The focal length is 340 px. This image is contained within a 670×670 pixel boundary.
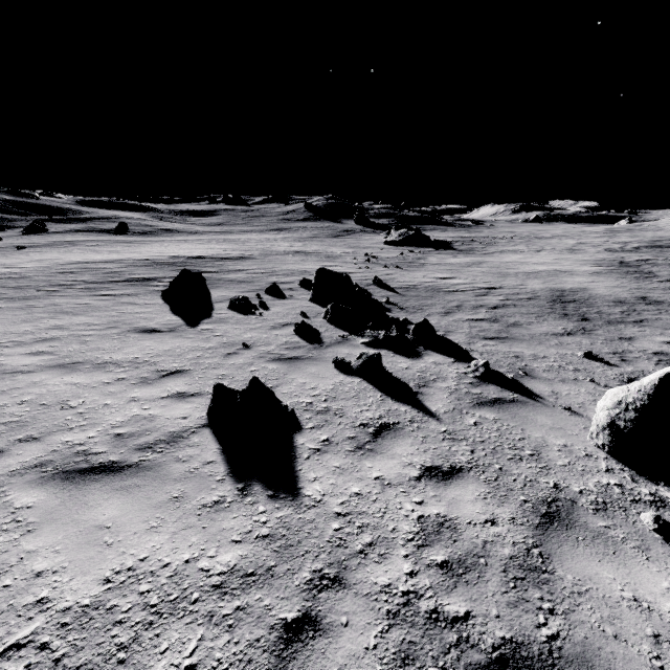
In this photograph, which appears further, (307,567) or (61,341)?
(61,341)

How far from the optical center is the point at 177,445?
422 cm

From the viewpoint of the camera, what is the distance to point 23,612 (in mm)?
2289

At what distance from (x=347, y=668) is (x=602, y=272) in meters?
26.1

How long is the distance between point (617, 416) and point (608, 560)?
1936 mm

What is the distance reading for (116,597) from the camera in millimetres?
2424

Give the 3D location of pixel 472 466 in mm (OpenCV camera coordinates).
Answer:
(1708, 1630, 4156)

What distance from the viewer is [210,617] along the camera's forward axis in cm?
234

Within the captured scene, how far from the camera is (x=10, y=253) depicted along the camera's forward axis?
25.8m

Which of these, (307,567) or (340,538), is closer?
(307,567)

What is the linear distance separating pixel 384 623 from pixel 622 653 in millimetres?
1607

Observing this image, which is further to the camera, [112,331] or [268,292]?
[268,292]

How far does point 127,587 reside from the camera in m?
2.49

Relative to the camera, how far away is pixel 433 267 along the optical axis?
23078mm

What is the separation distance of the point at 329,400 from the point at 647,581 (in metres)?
4.01

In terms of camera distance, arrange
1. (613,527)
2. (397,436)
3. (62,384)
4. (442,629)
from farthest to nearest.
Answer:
1. (62,384)
2. (397,436)
3. (613,527)
4. (442,629)

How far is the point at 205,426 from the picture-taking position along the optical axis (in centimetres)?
469

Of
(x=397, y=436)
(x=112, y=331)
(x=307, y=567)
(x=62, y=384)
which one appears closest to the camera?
(x=307, y=567)

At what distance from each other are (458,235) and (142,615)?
207 feet

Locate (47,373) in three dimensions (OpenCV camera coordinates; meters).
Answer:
(-5.27, 0.70, 6.14)

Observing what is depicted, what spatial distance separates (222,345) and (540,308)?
11.8m

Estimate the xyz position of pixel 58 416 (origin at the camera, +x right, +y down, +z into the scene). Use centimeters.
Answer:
(-393, 115, 475)

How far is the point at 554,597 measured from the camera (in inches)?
103
